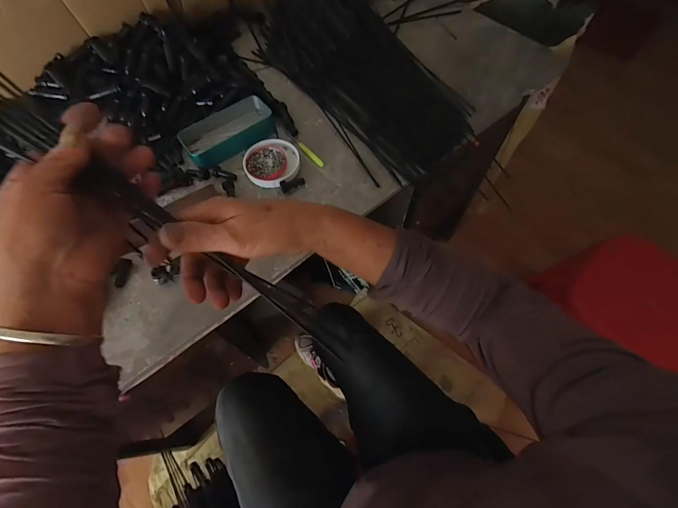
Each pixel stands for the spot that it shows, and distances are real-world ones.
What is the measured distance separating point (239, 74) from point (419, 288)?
56.8cm

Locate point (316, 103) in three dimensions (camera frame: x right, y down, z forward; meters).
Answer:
(-0.042, -0.282, 0.617)

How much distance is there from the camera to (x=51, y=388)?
19.4cm

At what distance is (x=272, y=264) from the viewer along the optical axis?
18.18 inches

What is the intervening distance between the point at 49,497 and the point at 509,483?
28.3 centimetres

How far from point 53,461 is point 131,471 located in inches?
45.78

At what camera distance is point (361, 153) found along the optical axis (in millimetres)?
554

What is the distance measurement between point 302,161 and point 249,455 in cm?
48.1

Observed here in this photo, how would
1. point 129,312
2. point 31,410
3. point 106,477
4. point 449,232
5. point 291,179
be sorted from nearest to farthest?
point 31,410
point 106,477
point 129,312
point 291,179
point 449,232

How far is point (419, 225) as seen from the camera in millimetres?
942

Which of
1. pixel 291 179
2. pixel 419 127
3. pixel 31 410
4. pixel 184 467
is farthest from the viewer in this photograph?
pixel 184 467

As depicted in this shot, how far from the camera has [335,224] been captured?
0.916ft

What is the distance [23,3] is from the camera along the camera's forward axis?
1.831 feet

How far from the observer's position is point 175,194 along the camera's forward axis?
0.531 meters

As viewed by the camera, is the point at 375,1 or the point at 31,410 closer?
the point at 31,410

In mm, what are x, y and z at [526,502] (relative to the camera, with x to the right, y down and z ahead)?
(119, 157, 209)

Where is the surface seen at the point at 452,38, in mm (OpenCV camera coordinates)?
(252, -478, 729)

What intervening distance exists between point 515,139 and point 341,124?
2.633ft

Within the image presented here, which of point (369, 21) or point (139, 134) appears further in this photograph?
point (369, 21)

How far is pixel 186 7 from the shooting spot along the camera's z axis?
0.724 meters

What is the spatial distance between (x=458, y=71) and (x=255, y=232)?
650 millimetres

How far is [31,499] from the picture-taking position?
179mm

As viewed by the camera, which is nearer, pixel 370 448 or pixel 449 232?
pixel 370 448
